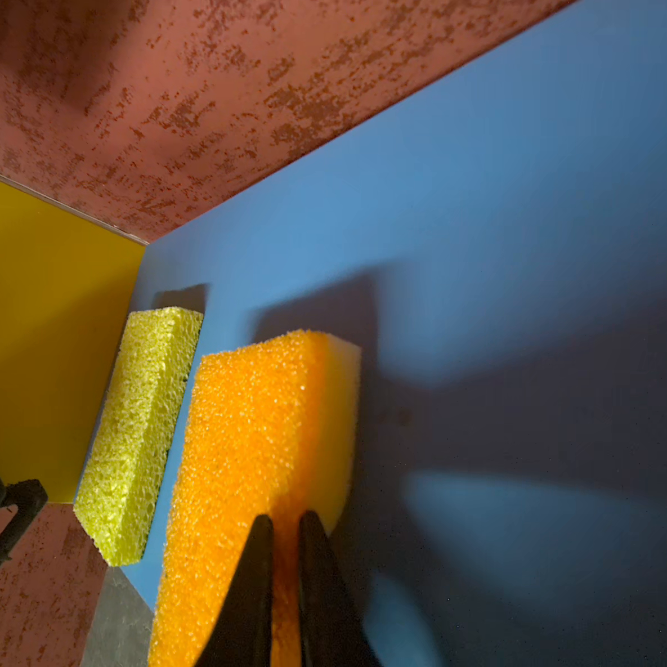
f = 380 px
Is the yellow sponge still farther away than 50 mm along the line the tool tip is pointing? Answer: Yep
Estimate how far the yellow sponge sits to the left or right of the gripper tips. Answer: Left 69 mm
